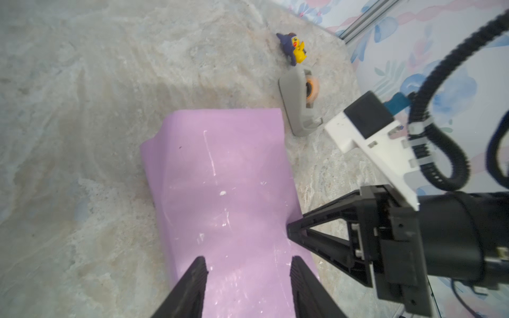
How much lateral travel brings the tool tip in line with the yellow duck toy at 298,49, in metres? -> To line the gripper up with the yellow duck toy at 298,49, it needs to move 0.107 m right.
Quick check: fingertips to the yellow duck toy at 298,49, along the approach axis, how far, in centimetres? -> Measured along the approach axis, the fingertips are short of the yellow duck toy at 298,49 by 37.4 cm.
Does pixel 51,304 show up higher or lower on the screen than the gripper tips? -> Pixel 51,304 is lower in the photo.
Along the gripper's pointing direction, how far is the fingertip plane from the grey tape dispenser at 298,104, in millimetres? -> The fingertips would draw level with the grey tape dispenser at 298,104 after a forward move of 283 mm.
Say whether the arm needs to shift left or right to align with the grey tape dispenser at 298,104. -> The side of the gripper that the grey tape dispenser at 298,104 is on is the right.
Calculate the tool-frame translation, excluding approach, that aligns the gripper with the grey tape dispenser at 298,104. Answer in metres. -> Aligning the claw with the grey tape dispenser at 298,104 in gripper coordinates takes 0.095 m right and 0.029 m up.
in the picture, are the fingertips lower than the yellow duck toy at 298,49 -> Yes.
